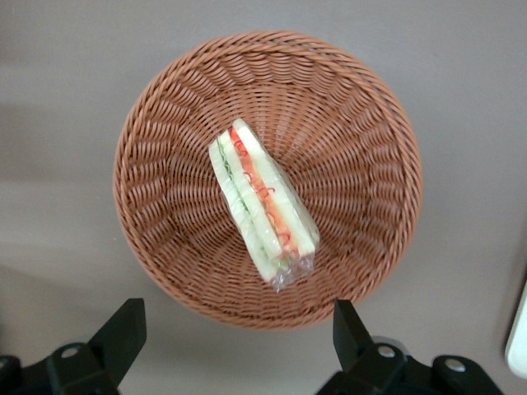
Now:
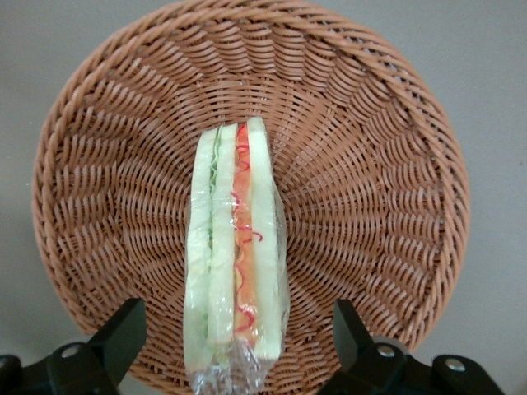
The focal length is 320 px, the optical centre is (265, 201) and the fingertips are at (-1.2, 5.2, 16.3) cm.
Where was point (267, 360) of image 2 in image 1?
[309, 254]
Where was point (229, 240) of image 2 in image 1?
[255, 200]
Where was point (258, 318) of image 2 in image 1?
[291, 233]
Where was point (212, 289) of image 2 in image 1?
[258, 230]
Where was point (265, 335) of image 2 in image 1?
[301, 240]
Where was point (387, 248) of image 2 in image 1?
[372, 194]
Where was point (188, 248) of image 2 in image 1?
[234, 216]
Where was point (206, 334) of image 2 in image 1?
[267, 256]
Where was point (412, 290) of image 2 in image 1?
[392, 220]
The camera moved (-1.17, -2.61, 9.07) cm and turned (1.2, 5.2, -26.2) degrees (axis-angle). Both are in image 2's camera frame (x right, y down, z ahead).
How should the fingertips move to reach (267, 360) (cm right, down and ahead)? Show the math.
Same point in image 1: (309, 254)
Lens distortion: small
With the camera's turn undone = (309, 254) rotated by (-1.2, -5.2, 26.2) degrees = (251, 268)
Shift in y = 268 − 360 = -92 px
Pixels from centre = 268 − 201 = 67 px
Depth = (focal length × move down − pixels from centre × move ahead) / shift = (320 × (-2.61) − 67 × 9.07) / (-92) = (-835.2 − 607.69) / (-92) = -1442.89 / (-92) = 15.7 cm
Right of the camera = (x − centre x) × depth / focal length = (267 − 265) × 15.7 / 320 = 0.1 cm
Down from the camera = (y − centre y) × depth / focal length = (360 − 201) × 15.7 / 320 = 7.8 cm
Offset = (right, down, depth) − fingertips = (0.1, 7.8, 15.7) − (-1.2, 5.2, 16.3) = (1.3, 2.6, -0.6) cm
Between the fingers? no
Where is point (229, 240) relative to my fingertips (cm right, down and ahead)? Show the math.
Same point in image 1: (255, 200)
Lens distortion: small
With the camera's turn undone = (255, 200) rotated by (-1.2, -5.2, 26.2) degrees = (227, 196)
Shift in y = 196 − 240 = -44 px
Pixels from centre = 196 − 201 = -5 px
Depth = (focal length × move down − pixels from centre × move ahead) / shift = (320 × (-2.61) − (-5) × 9.07) / (-44) = (-835.2 − (-45.35)) / (-44) = -789.85 / (-44) = 18.0 cm
Right of the camera = (x − centre x) × depth / focal length = (229 − 265) × 18.0 / 320 = -2.0 cm
Down from the camera = (y − centre y) × depth / focal length = (240 − 201) × 18.0 / 320 = 2.2 cm
Offset = (right, down, depth) − fingertips = (-2.0, 2.2, 18.0) − (-1.2, 5.2, 16.3) = (-0.8, -3.0, 1.7) cm
Between the fingers? no
